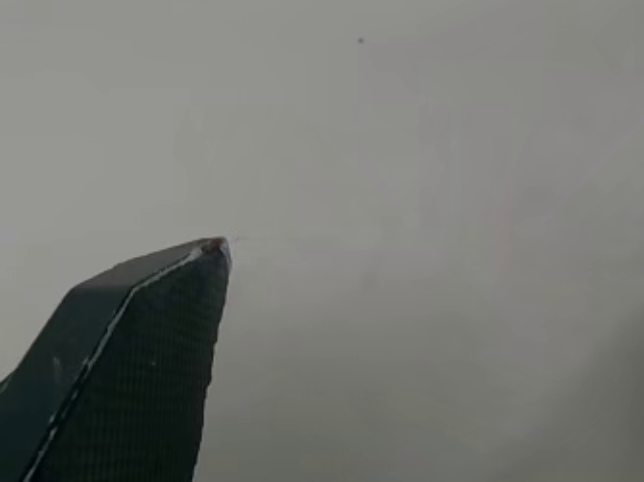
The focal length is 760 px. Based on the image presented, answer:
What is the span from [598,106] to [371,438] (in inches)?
2.79

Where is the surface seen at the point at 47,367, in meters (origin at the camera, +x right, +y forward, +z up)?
(-0.023, 0.068, -0.011)

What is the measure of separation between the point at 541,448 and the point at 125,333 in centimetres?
5.3

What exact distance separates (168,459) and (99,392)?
1.6 cm

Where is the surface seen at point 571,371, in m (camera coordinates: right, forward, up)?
(0.033, 0.099, -0.018)

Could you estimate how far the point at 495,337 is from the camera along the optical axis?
105 mm

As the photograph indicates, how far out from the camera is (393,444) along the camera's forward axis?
9.8cm

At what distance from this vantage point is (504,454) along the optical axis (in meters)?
0.094

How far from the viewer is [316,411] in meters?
0.102

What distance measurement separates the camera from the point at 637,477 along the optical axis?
0.088 metres

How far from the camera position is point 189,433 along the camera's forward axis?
0.087 metres

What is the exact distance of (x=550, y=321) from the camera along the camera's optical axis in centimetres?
10.5

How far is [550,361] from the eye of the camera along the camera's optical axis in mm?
101

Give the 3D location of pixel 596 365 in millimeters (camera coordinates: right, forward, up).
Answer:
(37, 99, -17)

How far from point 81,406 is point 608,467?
6.1 cm

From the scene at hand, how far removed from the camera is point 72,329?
0.072 meters
